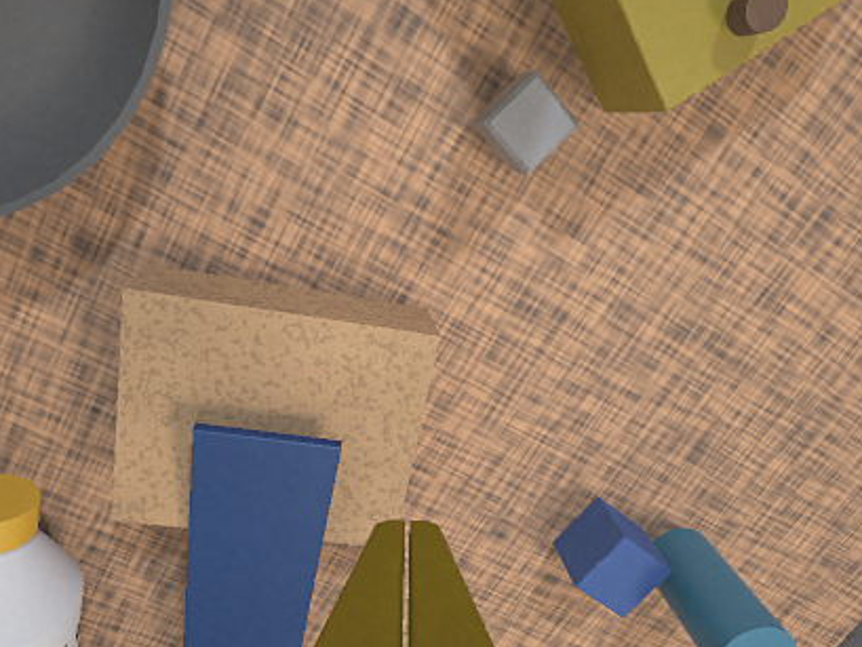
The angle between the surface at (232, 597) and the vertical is 78°.
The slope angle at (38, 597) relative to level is 69°.
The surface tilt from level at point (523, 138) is 0°.
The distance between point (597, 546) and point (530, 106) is 17.6 cm.
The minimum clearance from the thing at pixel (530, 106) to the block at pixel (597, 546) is 14.8 cm.
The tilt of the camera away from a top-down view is 19°.
